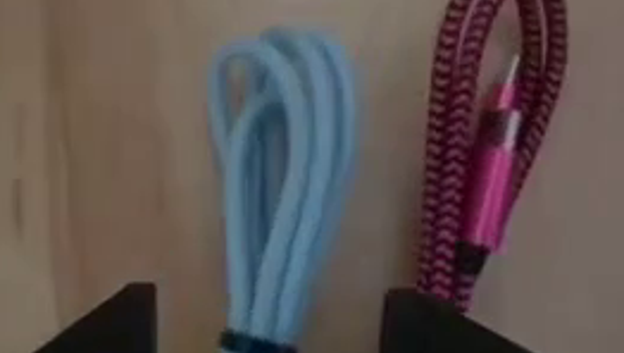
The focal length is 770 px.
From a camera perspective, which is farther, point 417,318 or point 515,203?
point 515,203

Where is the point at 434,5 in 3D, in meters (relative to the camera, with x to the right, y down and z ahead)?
(0.024, -0.035, 0.162)

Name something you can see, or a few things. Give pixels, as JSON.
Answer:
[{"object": "dark red cable", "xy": [494, 118]}, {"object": "grey-blue cable", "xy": [267, 213]}]

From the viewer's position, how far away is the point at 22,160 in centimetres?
14.8

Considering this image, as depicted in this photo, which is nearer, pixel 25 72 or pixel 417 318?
pixel 417 318

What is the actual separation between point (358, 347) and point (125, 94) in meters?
0.068

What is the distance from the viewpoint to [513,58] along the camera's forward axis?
0.509ft

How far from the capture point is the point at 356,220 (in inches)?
6.04

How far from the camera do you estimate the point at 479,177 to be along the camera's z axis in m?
0.143

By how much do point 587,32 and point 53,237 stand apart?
115mm

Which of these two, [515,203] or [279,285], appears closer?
[279,285]

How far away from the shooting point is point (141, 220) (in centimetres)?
14.9

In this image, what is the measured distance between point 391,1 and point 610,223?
6.1cm

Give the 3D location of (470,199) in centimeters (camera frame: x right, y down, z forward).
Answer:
(2.8, 0.4, 14.3)

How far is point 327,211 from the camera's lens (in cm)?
13.3

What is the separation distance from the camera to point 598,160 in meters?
0.160

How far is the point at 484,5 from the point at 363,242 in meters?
0.049

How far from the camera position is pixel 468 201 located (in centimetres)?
14.3
